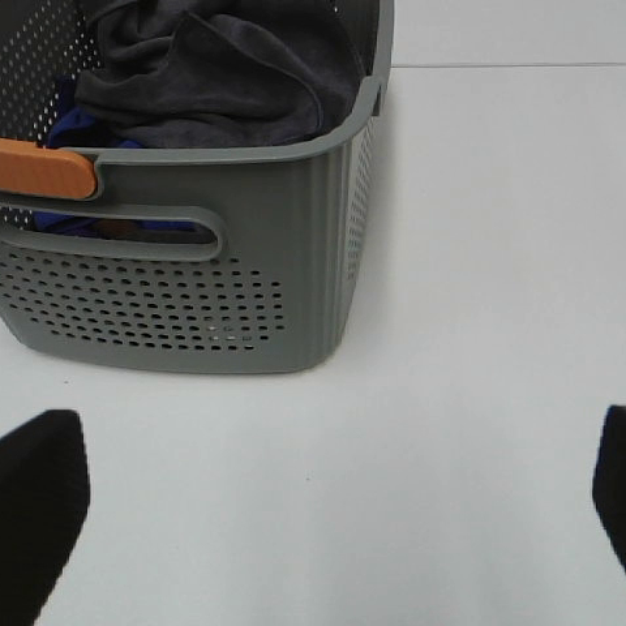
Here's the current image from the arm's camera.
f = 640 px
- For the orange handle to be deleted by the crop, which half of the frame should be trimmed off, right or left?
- Left
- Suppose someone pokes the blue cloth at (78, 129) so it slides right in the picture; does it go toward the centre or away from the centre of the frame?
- Toward the centre
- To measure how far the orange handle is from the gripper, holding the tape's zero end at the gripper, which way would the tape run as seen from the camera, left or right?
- Left
